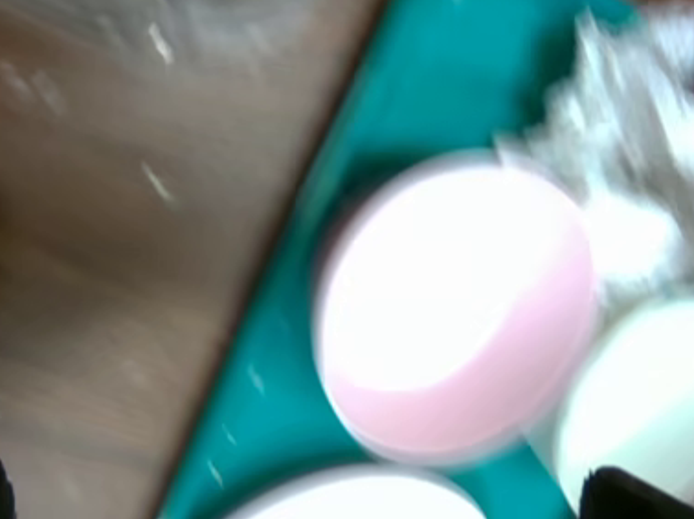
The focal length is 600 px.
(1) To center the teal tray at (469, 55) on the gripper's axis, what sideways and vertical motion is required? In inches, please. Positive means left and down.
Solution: [-2.8, -1.9]
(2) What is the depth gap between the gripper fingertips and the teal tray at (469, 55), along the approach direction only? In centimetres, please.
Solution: 18.5
